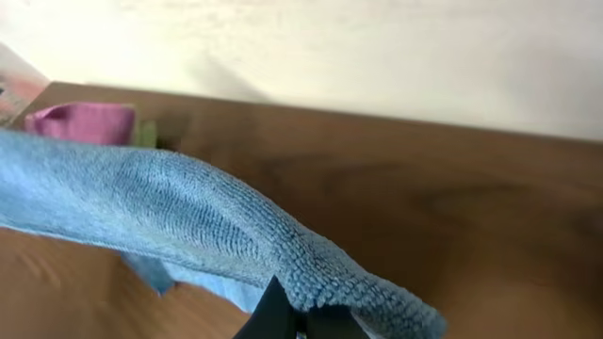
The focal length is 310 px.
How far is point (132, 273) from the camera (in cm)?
38.7
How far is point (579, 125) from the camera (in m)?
0.305
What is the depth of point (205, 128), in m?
0.497
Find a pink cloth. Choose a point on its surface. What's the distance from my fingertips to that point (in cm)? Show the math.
Where the fingertips would meet: at (298, 280), depth ≈ 9.5 cm
Pink cloth: at (90, 122), depth ≈ 43.1 cm
Ahead = object depth - fingertip depth = 43.1 - 9.5 = 33.6 cm
Right of the fingertips ≈ -29.5 cm
Down from the fingertips ≈ -9.9 cm
Straight-line distance = sqrt(ahead^2 + right^2 + down^2) = sqrt(33.6^2 + (-29.5)^2 + (-9.9)^2) = 45.8 cm
